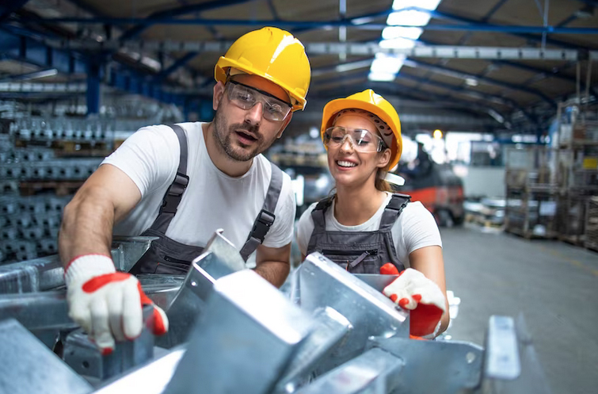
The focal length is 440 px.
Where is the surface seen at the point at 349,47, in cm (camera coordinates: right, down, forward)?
(107, -316, 934)

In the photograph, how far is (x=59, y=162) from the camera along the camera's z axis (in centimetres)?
552

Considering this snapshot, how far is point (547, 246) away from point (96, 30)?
34.2 feet

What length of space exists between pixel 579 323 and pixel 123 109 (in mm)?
8130

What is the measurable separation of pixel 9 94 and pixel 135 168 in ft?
45.2

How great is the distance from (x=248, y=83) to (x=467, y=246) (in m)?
8.75

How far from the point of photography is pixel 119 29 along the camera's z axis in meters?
9.52

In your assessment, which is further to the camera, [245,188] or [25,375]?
[245,188]

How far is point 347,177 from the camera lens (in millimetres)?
2271

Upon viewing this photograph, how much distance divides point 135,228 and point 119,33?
8900mm

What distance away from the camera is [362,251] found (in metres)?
2.22

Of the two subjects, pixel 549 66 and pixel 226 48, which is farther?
pixel 549 66

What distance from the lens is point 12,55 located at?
8344mm

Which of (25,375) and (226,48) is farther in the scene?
(226,48)

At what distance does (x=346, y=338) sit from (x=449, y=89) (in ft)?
59.0

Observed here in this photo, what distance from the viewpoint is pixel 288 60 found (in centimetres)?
203

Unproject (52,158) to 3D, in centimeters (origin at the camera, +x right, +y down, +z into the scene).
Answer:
(-311, -49, 559)

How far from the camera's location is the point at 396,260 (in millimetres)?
2170

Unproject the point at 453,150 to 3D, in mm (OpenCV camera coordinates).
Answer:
(7717, -2335, 22141)

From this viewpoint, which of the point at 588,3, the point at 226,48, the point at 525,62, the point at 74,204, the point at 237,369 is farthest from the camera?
the point at 525,62

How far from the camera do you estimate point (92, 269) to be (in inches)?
39.4

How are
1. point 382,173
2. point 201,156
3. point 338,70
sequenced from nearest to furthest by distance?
point 201,156 → point 382,173 → point 338,70

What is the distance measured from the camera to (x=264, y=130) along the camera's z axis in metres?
2.01
